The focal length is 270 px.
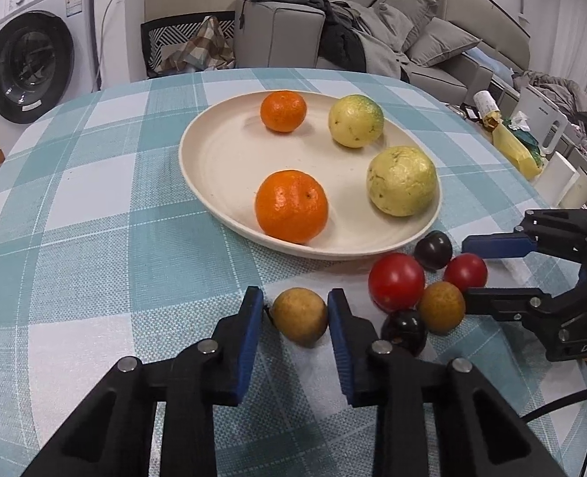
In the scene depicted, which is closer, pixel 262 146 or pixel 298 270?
pixel 298 270

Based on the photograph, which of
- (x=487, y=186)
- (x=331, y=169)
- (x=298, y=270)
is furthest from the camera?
(x=487, y=186)

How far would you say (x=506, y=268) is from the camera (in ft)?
0.572

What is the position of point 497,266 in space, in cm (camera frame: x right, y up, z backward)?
(16.7, -2.6, -17.4)

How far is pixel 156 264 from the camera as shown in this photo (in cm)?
13.8

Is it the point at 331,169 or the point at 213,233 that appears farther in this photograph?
the point at 331,169

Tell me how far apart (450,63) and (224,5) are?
133.6 centimetres

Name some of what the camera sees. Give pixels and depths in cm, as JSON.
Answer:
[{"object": "small brown fruit", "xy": [300, 318], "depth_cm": 11.0}, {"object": "cream plate", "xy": [210, 170], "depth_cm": 18.2}]

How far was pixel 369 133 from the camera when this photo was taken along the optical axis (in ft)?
0.666

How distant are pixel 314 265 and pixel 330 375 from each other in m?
0.063

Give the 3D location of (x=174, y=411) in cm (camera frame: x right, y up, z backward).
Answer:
(-2.9, -4.3, -5.2)

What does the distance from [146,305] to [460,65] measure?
1.740 meters

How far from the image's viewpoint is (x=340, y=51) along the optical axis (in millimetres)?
779

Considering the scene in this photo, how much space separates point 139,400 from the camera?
0.057 meters

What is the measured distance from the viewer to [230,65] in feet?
3.704

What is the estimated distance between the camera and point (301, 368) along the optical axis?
0.384 feet

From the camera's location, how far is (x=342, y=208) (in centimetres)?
18.1

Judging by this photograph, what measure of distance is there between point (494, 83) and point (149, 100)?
1808 mm
